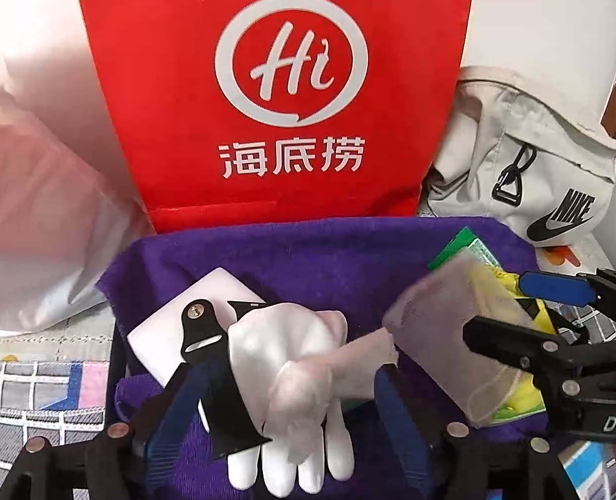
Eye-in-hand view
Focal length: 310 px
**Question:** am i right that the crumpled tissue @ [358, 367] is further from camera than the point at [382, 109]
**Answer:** Nope

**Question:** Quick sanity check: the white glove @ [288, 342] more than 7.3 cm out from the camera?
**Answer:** Yep

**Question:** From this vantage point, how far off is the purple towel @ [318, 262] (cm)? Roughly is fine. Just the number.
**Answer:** 24

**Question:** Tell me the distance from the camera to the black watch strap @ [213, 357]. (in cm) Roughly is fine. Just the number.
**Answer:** 14

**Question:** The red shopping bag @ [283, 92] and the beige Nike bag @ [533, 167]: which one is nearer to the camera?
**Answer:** red shopping bag

